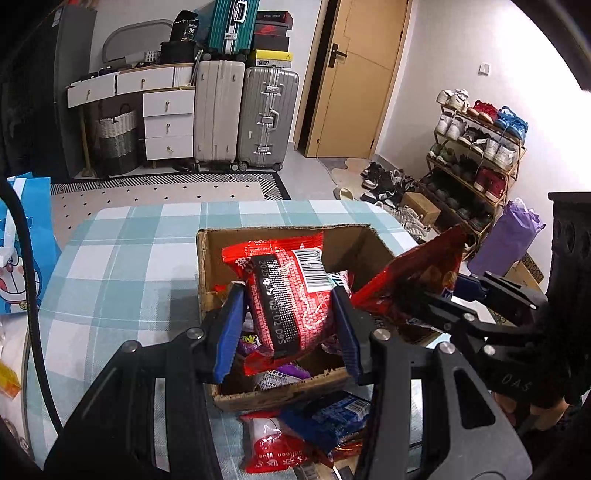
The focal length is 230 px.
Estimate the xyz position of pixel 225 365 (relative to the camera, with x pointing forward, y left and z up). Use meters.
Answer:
(0.068, 0.023, -0.047)

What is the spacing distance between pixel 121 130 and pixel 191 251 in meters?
1.747

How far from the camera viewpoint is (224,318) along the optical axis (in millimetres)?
82

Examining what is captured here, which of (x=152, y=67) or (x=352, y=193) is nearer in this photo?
(x=152, y=67)

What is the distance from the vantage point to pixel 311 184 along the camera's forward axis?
1959mm

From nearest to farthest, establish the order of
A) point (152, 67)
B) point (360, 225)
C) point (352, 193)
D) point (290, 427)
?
point (290, 427) → point (360, 225) → point (152, 67) → point (352, 193)

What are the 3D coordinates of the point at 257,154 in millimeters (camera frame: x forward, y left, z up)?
(1853, 285, 676)

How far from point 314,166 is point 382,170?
75.1 cm

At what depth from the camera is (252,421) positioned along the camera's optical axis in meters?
0.182

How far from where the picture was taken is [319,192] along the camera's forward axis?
1.871 meters

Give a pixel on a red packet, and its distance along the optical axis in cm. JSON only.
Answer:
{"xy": [295, 291], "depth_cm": 10.8}

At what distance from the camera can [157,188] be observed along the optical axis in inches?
59.30

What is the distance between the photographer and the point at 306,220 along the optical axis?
535 mm

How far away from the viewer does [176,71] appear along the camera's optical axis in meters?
1.201

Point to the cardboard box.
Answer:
[210,266]

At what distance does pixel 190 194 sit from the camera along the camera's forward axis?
1.525 metres

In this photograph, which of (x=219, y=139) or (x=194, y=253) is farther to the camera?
(x=219, y=139)

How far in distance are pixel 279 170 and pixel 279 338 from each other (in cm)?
204.2

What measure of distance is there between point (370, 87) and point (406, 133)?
0.683 meters
